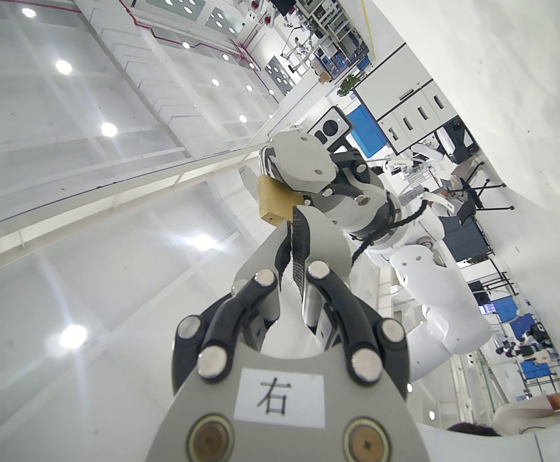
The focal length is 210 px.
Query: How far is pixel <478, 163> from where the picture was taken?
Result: approximately 2.277 metres
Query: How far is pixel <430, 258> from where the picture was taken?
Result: approximately 0.349 metres
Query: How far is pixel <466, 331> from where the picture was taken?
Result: approximately 0.377 metres
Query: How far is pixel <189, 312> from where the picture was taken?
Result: approximately 2.795 metres
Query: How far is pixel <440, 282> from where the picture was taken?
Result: approximately 0.356 metres
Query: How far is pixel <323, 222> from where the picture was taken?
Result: approximately 0.121 metres
